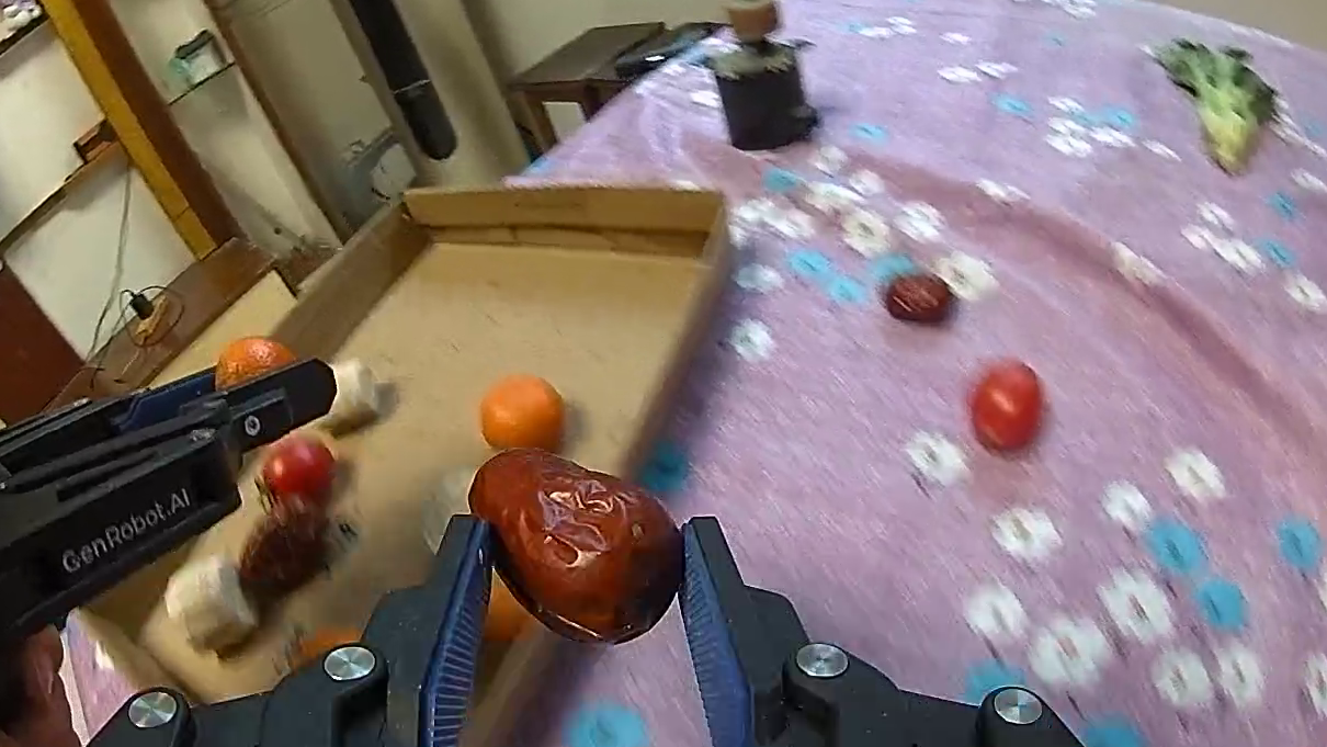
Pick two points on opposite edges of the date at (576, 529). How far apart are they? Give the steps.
Real size ≈ 2.8 cm
Opposite edges: (537, 620), (602, 473)
Size in pixels = √((602 - 537)² + (620 - 473)²) = 161 px
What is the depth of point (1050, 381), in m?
0.209
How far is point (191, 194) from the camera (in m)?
1.713
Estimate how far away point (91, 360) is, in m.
1.666
